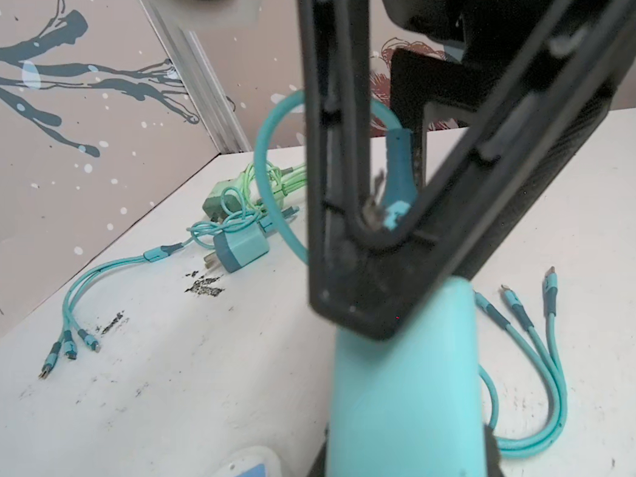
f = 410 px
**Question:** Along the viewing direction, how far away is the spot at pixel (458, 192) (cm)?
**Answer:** 5.8

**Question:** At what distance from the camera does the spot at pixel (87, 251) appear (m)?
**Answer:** 0.628

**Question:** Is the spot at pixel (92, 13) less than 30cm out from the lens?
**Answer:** No

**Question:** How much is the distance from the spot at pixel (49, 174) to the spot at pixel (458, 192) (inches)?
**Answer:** 25.4

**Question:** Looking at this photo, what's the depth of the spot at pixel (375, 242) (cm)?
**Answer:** 6.2

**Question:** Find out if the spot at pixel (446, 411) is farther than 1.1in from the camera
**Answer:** Yes

